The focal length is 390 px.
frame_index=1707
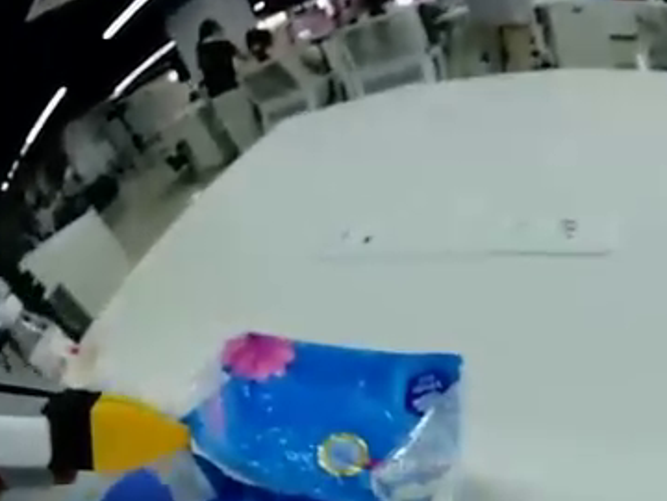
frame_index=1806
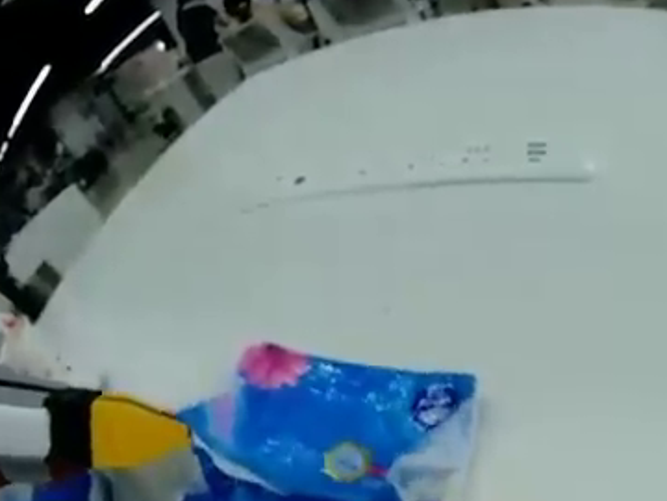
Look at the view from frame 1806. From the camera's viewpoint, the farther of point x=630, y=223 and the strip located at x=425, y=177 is the strip located at x=425, y=177.
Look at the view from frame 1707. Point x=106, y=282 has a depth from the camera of 5.8 ft.
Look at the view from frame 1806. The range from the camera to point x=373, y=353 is 0.6 ft.
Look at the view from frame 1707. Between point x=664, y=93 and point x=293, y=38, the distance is 8.8 ft.
